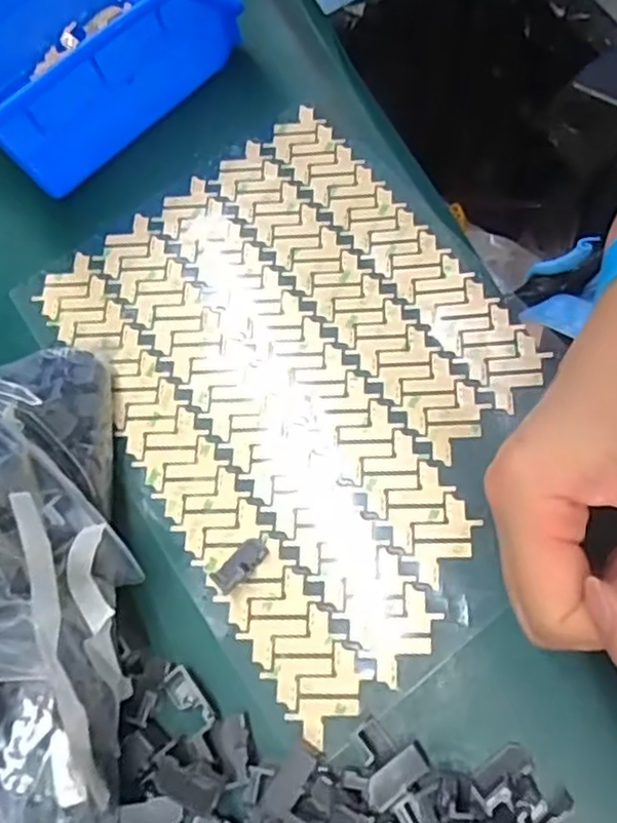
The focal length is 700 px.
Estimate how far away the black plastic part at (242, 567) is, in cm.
27.6
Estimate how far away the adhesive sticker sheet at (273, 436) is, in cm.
30.5
